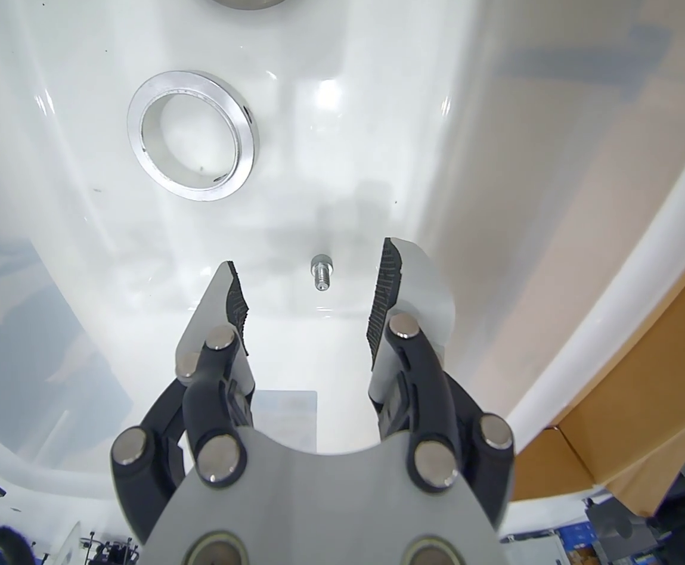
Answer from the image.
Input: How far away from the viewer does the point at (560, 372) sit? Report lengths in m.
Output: 0.076
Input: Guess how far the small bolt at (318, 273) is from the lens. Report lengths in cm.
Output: 15.2
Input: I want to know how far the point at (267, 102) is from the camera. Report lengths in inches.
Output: 4.4
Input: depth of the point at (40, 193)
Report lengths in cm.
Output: 12.7
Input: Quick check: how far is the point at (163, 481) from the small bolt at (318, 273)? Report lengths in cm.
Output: 10.6
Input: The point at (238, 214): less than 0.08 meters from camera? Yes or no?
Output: No
